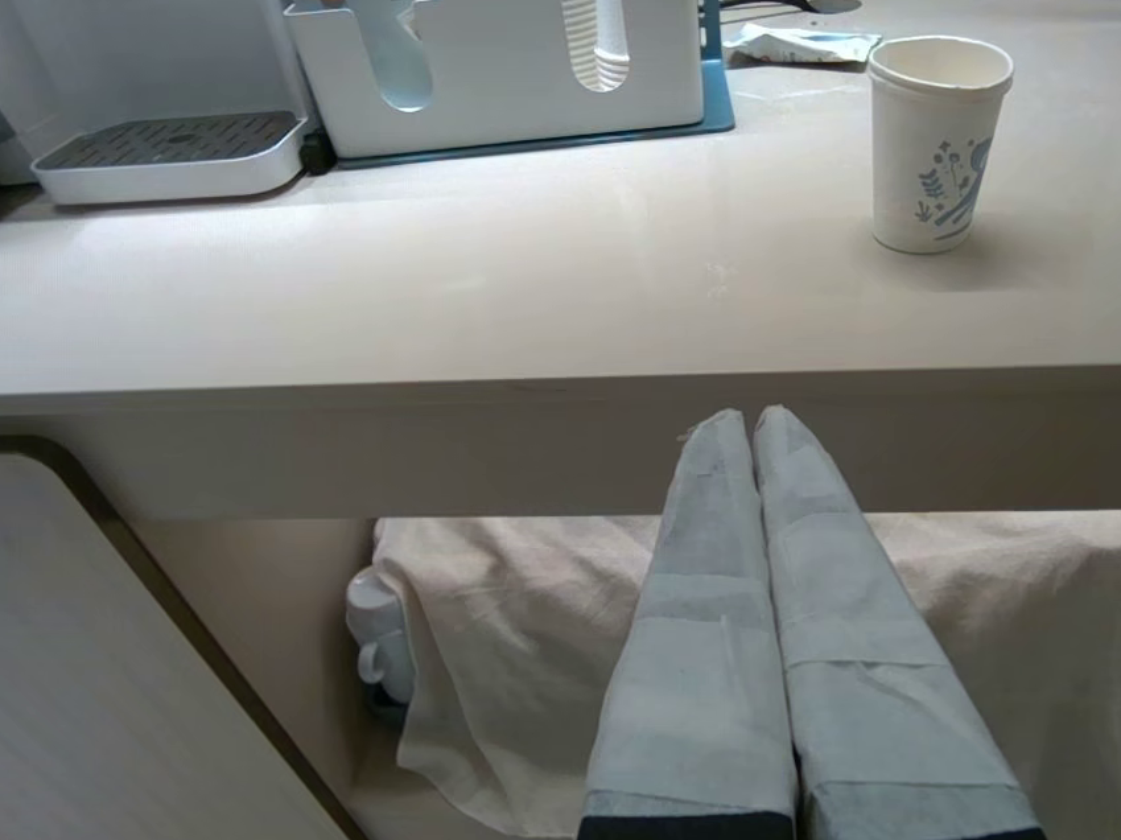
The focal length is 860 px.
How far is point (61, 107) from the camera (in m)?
0.634
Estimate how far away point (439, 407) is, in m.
0.425
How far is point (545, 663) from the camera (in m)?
0.755
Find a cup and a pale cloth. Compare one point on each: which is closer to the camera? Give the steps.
Cup: pixel (936, 73), depth ≈ 43.7 cm
Pale cloth: pixel (1066, 601), depth ≈ 66.3 cm
Comparison: 43.7 < 66.3
Closer: cup
